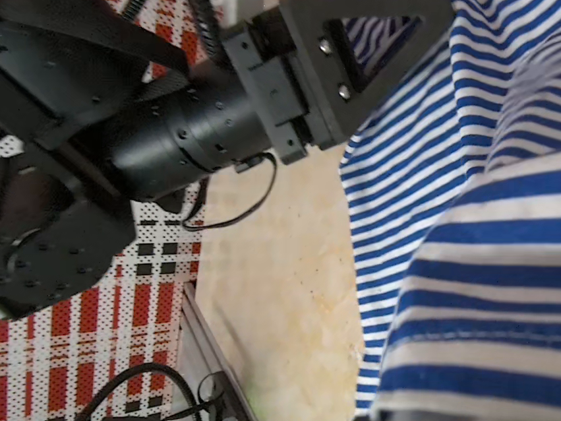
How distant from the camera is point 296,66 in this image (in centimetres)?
20.7

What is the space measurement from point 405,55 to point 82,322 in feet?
2.205

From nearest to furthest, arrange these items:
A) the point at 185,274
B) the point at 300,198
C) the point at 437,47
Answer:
the point at 437,47, the point at 300,198, the point at 185,274

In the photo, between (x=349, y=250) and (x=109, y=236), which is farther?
(x=349, y=250)

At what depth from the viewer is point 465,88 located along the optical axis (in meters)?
0.204

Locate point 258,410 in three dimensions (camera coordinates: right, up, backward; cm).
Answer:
(-1.8, -19.5, -48.7)

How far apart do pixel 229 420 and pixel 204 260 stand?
0.228 m

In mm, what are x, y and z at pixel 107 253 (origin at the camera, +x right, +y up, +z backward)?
(-90, -21, -272)

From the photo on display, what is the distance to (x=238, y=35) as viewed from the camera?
205 millimetres

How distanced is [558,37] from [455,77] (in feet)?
0.165

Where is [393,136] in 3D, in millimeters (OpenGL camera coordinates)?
(71, 43, -265)

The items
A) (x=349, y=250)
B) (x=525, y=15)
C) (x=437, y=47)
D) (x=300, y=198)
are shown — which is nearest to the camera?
(x=525, y=15)

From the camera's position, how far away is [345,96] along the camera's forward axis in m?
0.212

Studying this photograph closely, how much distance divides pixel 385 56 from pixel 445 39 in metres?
0.044

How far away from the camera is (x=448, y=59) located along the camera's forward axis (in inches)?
9.02

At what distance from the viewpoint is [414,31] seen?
203 millimetres

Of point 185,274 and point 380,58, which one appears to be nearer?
point 380,58

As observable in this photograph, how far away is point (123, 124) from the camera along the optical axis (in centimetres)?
26.5

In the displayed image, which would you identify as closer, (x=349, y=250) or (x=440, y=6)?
(x=440, y=6)

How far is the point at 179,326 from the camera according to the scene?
0.800 meters

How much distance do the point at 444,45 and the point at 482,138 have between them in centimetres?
6.5

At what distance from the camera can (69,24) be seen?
8.59 inches

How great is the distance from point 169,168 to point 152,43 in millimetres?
63
